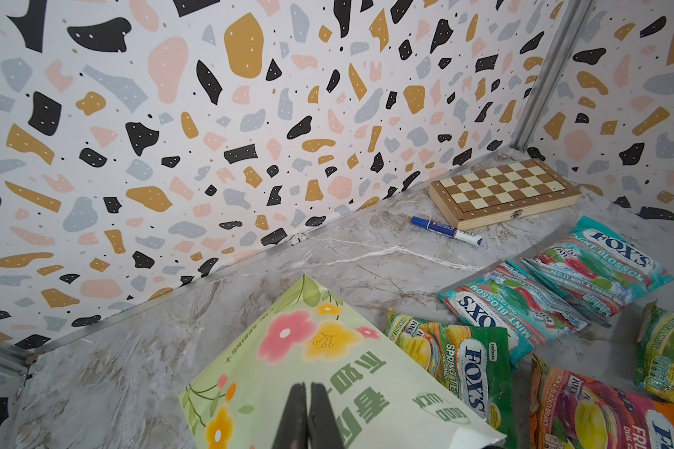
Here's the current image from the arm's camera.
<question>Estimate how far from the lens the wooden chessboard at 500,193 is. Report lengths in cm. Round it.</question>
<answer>53</answer>
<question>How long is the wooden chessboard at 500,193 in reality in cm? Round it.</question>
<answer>25</answer>
